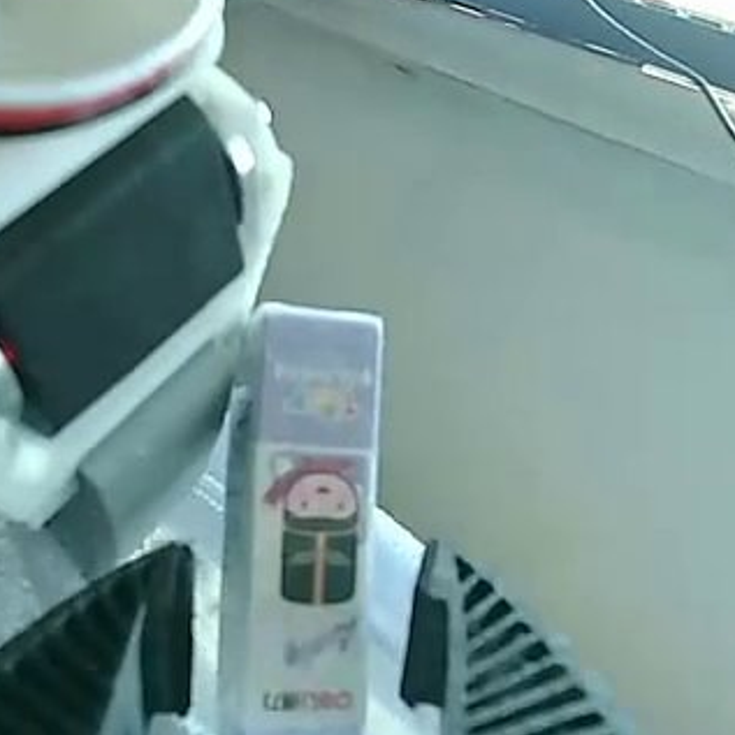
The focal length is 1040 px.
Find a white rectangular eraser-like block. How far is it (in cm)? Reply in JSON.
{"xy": [304, 420], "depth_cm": 12.8}
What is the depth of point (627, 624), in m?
0.480
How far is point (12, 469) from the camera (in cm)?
10.7
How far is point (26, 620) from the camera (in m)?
0.403
